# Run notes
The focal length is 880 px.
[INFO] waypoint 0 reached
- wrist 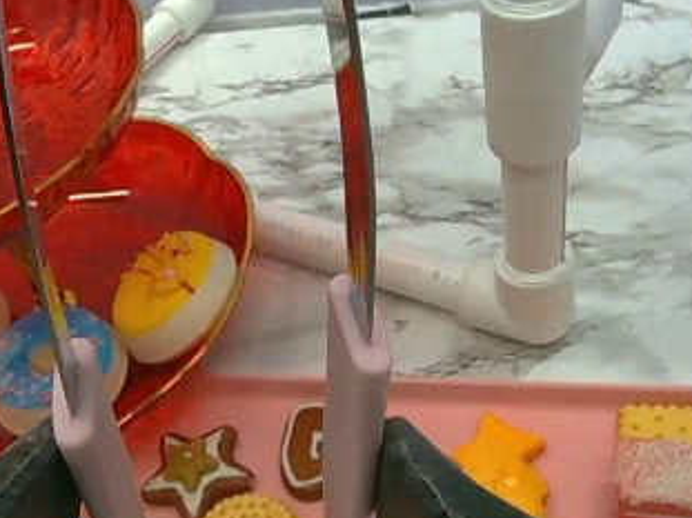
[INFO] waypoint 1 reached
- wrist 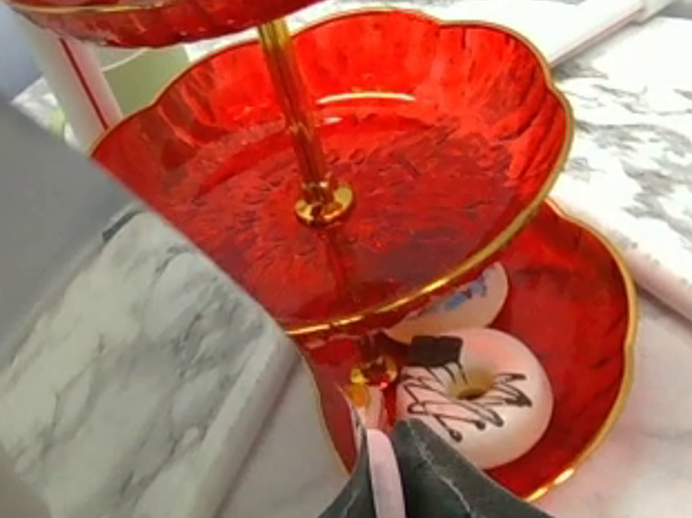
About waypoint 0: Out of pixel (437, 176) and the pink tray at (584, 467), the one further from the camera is pixel (437, 176).
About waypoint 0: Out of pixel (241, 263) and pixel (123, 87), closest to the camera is pixel (123, 87).
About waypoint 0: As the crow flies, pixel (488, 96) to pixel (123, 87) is 143 millimeters.
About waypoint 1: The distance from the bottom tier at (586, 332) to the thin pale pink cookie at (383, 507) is 308 millimeters.
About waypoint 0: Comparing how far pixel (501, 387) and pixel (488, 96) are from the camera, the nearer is pixel (488, 96).
